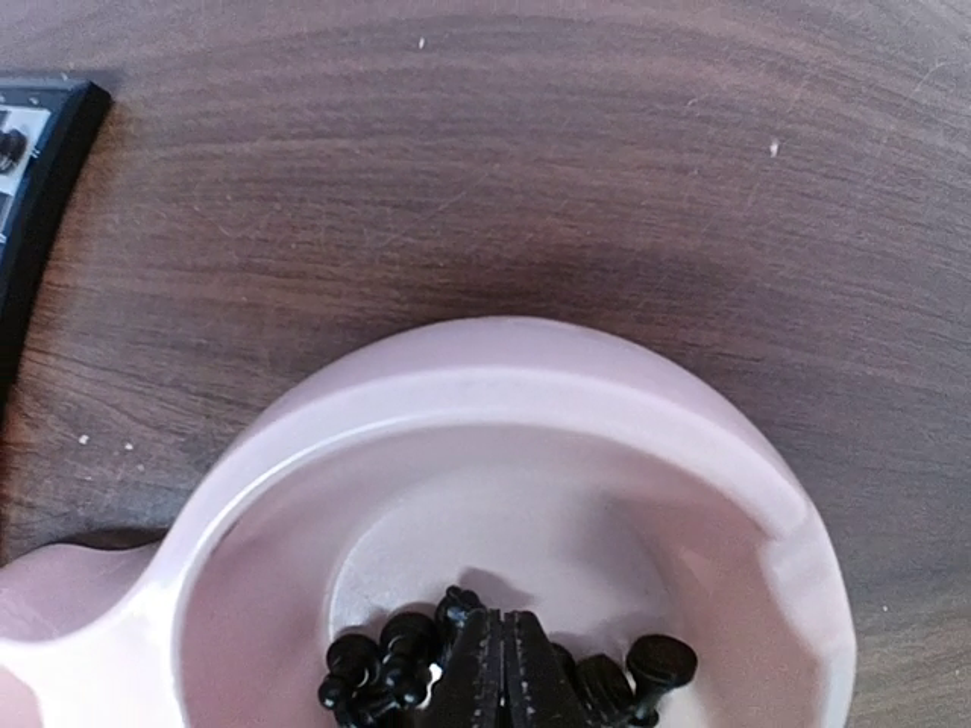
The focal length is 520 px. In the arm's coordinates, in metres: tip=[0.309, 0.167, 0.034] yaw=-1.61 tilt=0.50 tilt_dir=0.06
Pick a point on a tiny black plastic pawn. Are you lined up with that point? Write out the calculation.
Tiny black plastic pawn: at (355, 652)
Where the gripper would land: (501, 635)
Error right in the picture ≈ -0.036 m
Error up in the picture ≈ -0.015 m
Picture right, in the arm's axes = (cos(yaw), sin(yaw)) = (cos(-1.61), sin(-1.61)) = (-0.039, -0.999)
Picture up, in the arm's axes = (-sin(yaw), cos(yaw)) = (0.999, -0.039)
Move = error right × picture right + error up × picture up = -0.036 × (-0.039, -0.999) + (-0.015) × (0.999, -0.039) = (-0.014, 0.037) m
New position = tip + move = (0.309, 0.167) + (-0.014, 0.037) = (0.295, 0.204) m
Distance to move = √((-0.014)² + 0.037²) = 0.040 m
Lined up (within 0.02 m)? 0.040 ≥ 0.02, so no
